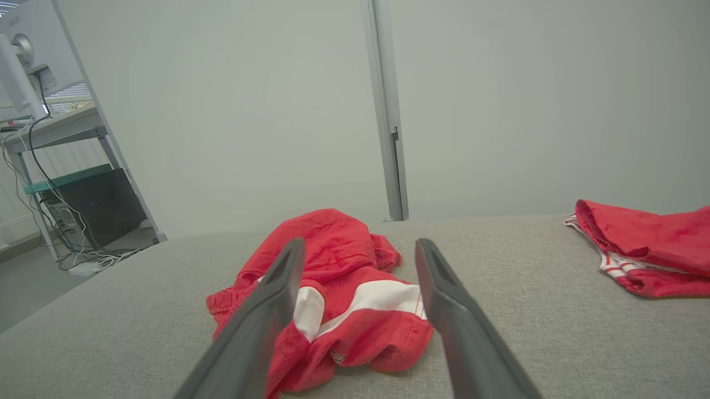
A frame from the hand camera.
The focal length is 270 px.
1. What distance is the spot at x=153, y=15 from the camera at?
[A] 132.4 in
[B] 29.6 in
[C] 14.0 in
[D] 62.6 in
B
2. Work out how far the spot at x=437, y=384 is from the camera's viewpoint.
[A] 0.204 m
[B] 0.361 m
A
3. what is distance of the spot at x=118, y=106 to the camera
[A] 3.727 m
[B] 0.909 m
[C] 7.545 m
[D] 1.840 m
B
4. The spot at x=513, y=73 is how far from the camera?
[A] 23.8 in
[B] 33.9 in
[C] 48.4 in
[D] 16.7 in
A
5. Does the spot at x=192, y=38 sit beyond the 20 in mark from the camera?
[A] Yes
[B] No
A
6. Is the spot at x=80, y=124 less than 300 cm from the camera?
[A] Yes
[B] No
A
